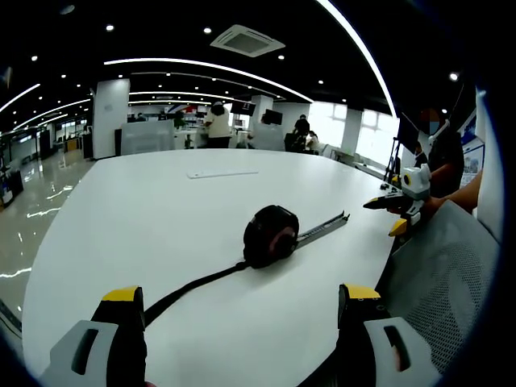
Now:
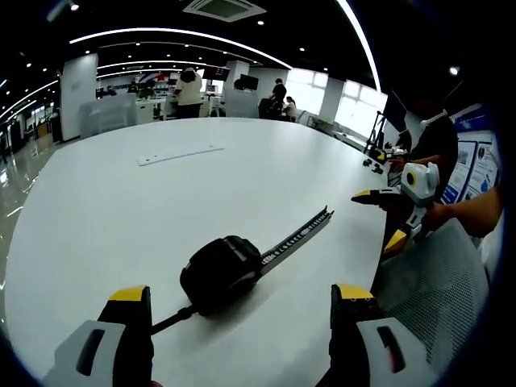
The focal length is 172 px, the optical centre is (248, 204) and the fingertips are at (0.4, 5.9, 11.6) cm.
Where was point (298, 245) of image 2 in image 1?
[322, 234]
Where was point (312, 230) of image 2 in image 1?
[332, 226]
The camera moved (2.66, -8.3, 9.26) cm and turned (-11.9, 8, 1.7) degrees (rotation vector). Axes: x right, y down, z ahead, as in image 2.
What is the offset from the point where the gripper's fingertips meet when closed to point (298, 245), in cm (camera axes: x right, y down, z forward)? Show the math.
In image 1: (322, 234)
Lens distortion: small
Without the rotation = (322, 234) rotated by (11.9, -8, -1.7) degrees = (294, 196)
Disparity in y = 196 - 245 = -49 px
Pixels from centre = 196 - 204 = -8 px
Depth = (focal length · move down - pixels from centre · move ahead) / disparity = (172 · (-8.3) - (-8) · 9.26) / (-49) = (-1427.6 - (-74.08)) / (-49) = -1353.52 / (-49) = 27.6 cm
Right of the camera ≈ 8.4 cm
Down from the camera ≈ 6.9 cm
Offset = (right, down, depth) - fingertips = (8.4, 6.9, 27.6) - (0.4, 5.9, 11.6) = (8.0, 1.0, 16.0) cm
If I closed now, would that point be between the fingertips? no
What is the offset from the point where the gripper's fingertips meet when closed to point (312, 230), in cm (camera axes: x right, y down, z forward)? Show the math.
In image 1: (332, 226)
Lens distortion: small
Without the rotation = (332, 226) rotated by (11.9, -8, -1.7) degrees = (304, 188)
Disparity in y = 188 - 230 = -42 px
Pixels from centre = 188 - 204 = -16 px
Depth = (focal length · move down - pixels from centre · move ahead) / disparity = (172 · (-8.3) - (-16) · 9.26) / (-42) = (-1427.6 - (-148.16)) / (-42) = -1279.44 / (-42) = 30.5 cm
Right of the camera ≈ 12.0 cm
Down from the camera ≈ 5.0 cm
Offset = (right, down, depth) - fingertips = (12.0, 5.0, 30.5) - (0.4, 5.9, 11.6) = (11.6, -0.9, 18.9) cm
If I closed now, would that point be between the fingertips? no
